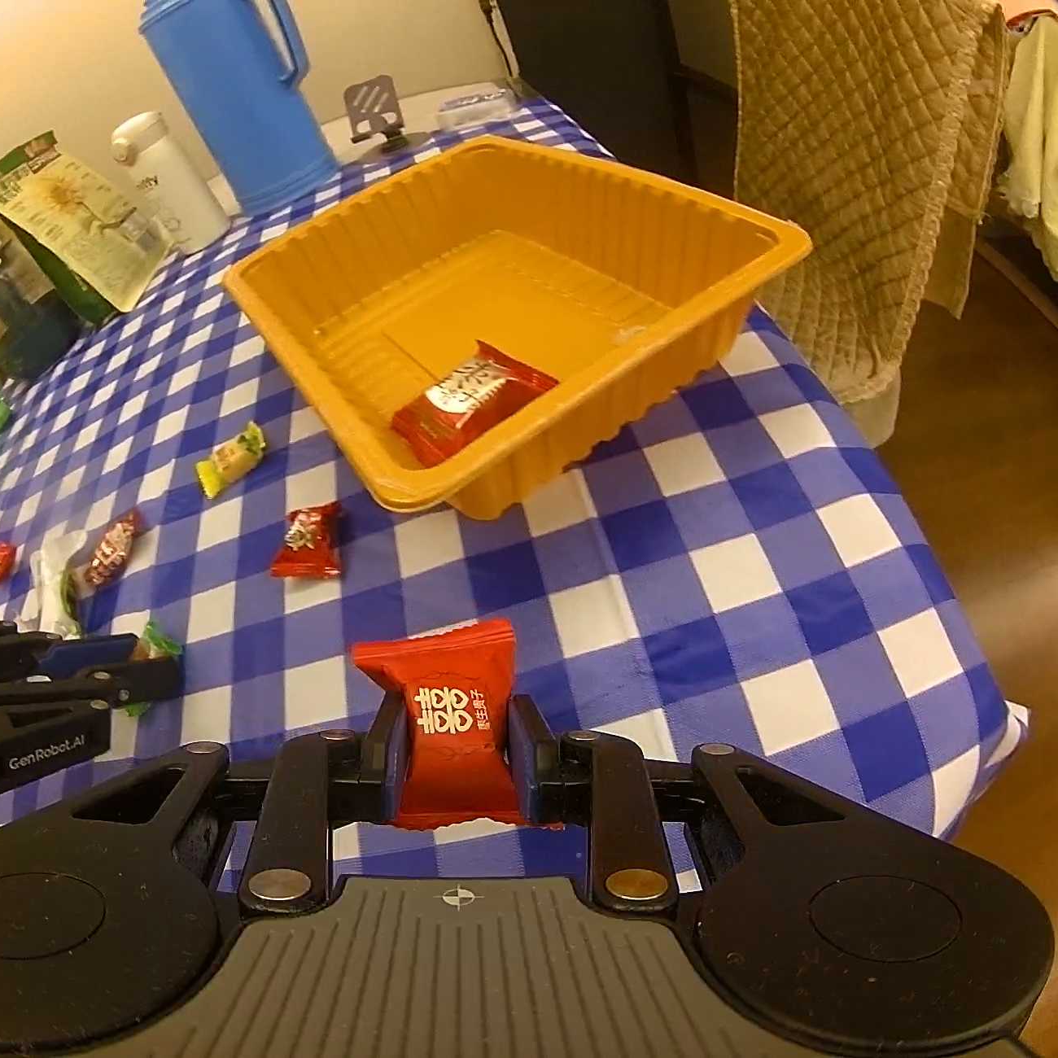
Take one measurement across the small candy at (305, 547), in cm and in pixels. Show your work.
True size ~ 3.1 cm
Edges: (304, 508), (306, 577)
Size in the image = sqrt((306 - 304)**2 + (577 - 508)**2) = 69 px
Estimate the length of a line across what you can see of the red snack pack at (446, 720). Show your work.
True size ~ 4.3 cm
Edges: (431, 634), (464, 821)
Size in the image = sqrt((464 - 431)**2 + (821 - 634)**2) = 190 px
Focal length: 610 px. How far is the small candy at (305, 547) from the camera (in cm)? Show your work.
Distance = focal length * true size / size in the image = 610 * 3.1 / 69 = 27.4 cm
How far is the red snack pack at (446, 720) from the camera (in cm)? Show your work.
Distance = focal length * true size / size in the image = 610 * 4.3 / 190 = 13.8 cm
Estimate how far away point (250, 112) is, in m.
0.496
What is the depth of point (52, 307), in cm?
55.4
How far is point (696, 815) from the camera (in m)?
0.082
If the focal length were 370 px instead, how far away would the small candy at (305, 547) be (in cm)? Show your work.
Distance = focal length * true size / size in the image = 370 * 3.1 / 69 = 16.6 cm
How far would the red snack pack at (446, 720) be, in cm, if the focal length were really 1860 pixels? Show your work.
Distance = focal length * true size / size in the image = 1860 * 4.3 / 190 = 42.1 cm
